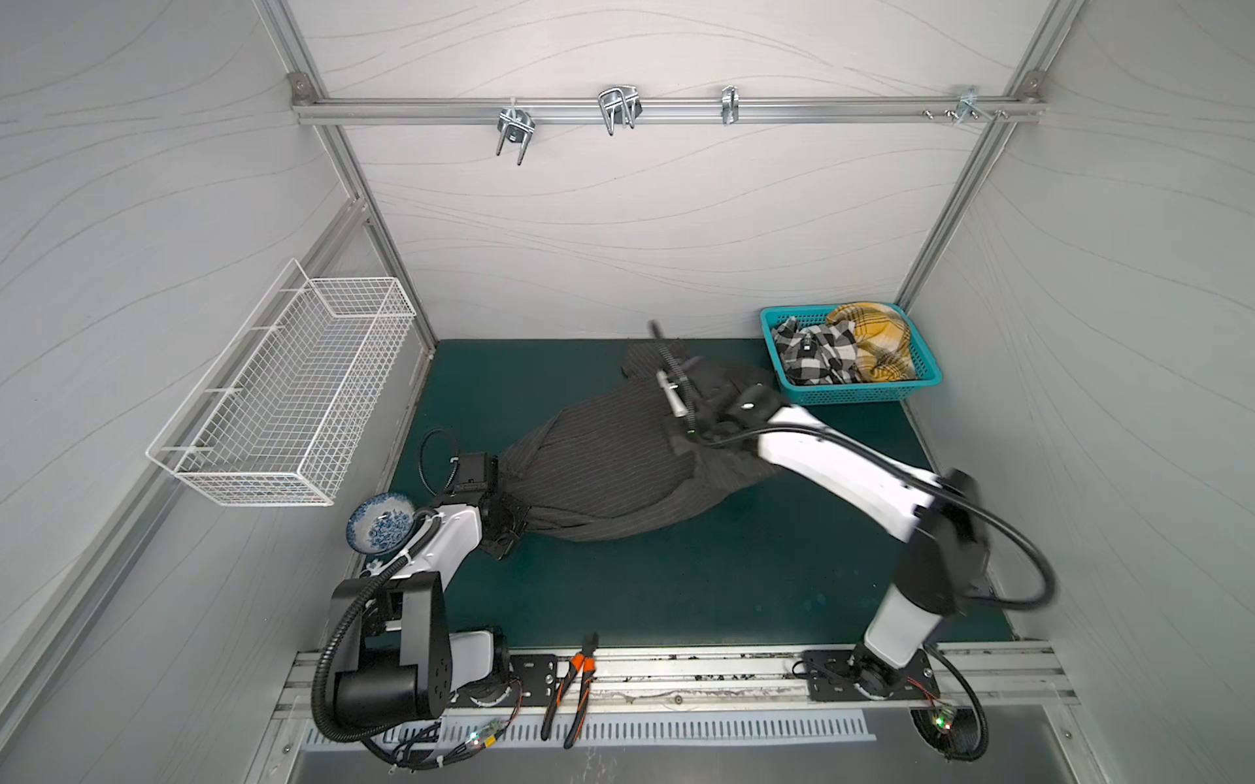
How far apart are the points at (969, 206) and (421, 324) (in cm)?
125.8
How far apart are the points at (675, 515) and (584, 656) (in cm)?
28.5
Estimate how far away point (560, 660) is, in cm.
77.6
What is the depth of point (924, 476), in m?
0.484
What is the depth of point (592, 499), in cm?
95.1
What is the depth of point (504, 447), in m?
1.014
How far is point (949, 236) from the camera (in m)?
1.025
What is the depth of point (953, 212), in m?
0.988
